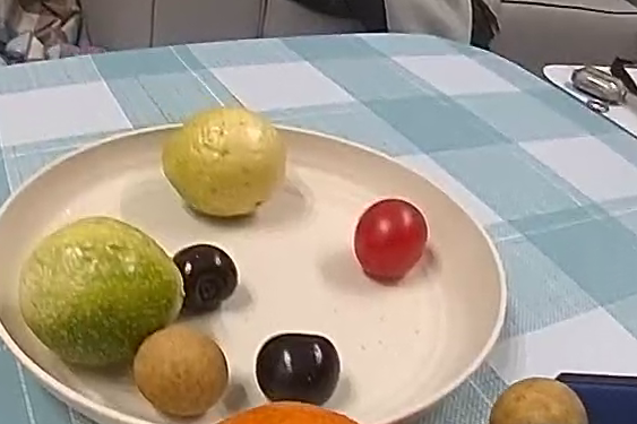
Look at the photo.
Between the green fruit at (x=96, y=286) and the red tomato at (x=392, y=231), the bigger one in real life is the green fruit.
The green fruit at (x=96, y=286) is placed, relative to the red tomato at (x=392, y=231), to the left in this shot.
In image terms, the vertical direction the red tomato at (x=392, y=231) must move to reach the small brown fruit at (x=178, y=368) is down.
The side of the image the red tomato at (x=392, y=231) must move toward to reach the small brown fruit at (x=178, y=368) is the left.
Toward the green fruit at (x=96, y=286), the small brown fruit at (x=178, y=368) must move in the image in this vertical direction: up.
